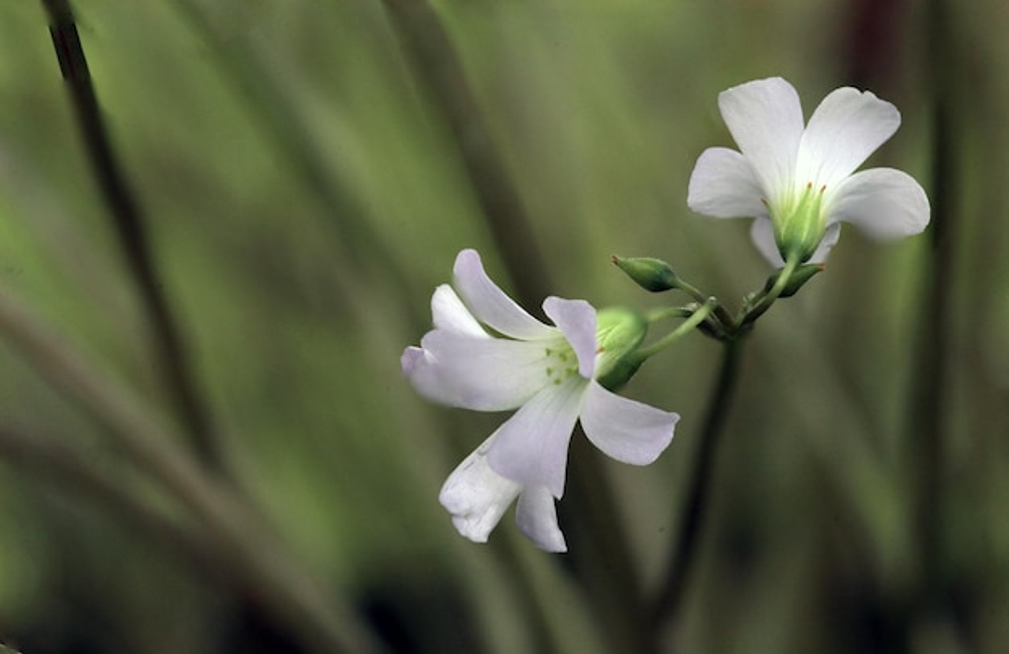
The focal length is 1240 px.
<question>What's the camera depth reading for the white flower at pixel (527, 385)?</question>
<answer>7.1 cm.</answer>
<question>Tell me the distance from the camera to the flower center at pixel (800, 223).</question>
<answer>7.5 cm.</answer>
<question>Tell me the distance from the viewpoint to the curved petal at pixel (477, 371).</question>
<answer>6.9 cm.</answer>
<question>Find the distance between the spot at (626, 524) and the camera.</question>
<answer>10.1 cm.</answer>
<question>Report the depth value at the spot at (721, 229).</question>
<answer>10.1 cm.</answer>
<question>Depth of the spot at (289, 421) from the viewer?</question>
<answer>10.2 cm.</answer>
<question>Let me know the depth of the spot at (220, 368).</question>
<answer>10.2 cm.</answer>
